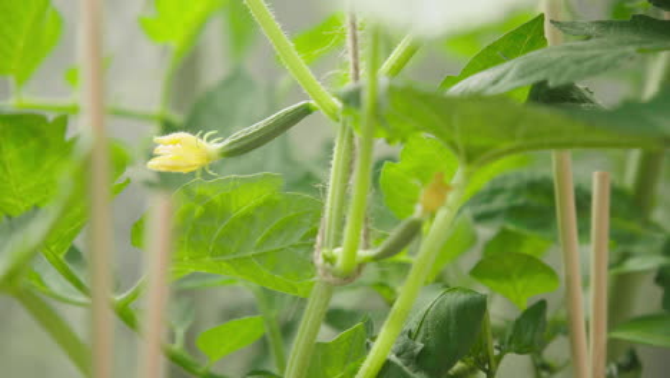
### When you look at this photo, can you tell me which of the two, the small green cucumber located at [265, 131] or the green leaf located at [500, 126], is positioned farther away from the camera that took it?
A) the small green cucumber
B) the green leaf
A

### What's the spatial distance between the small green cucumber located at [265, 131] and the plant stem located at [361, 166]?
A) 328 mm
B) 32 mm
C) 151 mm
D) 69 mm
D

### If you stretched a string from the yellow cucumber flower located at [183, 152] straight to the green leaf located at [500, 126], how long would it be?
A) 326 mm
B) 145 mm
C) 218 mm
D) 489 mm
B

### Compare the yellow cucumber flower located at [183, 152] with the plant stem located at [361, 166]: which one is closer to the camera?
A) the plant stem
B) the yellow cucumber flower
A

